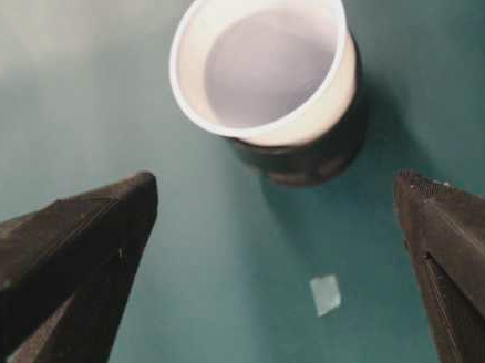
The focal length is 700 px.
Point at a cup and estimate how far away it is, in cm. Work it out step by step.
Pixel: (266, 63)
Endpoints: (195, 0), (364, 127)
Apparent size = sqrt((364 - 195)**2 + (127 - 0)**2) = 211 px
True size ~ 9.8 cm
Depth = focal length * true size / apparent size = 700 * 9.8 / 211 = 32.5 cm
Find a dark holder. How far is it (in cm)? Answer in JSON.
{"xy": [307, 164], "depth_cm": 31.4}
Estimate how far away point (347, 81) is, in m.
0.283
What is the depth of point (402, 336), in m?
0.321
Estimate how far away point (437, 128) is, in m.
0.347
